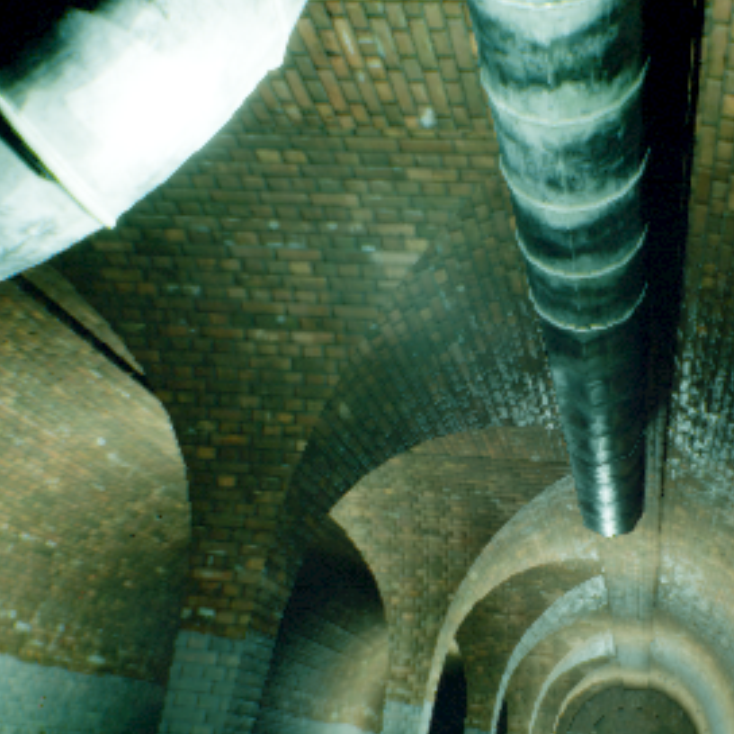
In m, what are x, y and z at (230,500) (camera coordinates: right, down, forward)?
(-0.88, 0.96, 6.25)

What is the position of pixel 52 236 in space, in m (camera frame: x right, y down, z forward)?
(-0.58, -0.23, 1.90)

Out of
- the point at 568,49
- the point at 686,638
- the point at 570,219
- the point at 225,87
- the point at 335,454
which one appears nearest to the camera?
the point at 225,87

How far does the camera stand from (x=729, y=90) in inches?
159

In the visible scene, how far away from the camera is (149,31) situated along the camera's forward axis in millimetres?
1750

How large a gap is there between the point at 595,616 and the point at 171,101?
1607 centimetres

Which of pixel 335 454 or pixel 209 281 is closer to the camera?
pixel 209 281

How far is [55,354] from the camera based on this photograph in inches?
341

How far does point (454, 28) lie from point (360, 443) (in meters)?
3.27

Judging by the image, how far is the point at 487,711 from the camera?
14.4m

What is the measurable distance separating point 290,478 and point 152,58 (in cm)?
457

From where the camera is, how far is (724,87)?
159 inches

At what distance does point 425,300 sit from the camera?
5865 mm

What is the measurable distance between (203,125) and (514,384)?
5.49m

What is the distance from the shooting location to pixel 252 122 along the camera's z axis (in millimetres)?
5228

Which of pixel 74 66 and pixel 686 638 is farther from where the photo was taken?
pixel 686 638

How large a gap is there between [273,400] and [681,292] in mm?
2871

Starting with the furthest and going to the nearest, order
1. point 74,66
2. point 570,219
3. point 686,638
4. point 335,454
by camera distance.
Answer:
1. point 686,638
2. point 335,454
3. point 570,219
4. point 74,66

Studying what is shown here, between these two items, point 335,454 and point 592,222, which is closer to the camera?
point 592,222

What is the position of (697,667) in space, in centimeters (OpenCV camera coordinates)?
(734, 672, 1759)

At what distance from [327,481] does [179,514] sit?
6.65 m

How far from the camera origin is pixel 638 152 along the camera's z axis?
3.48 meters

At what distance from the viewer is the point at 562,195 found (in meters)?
3.54
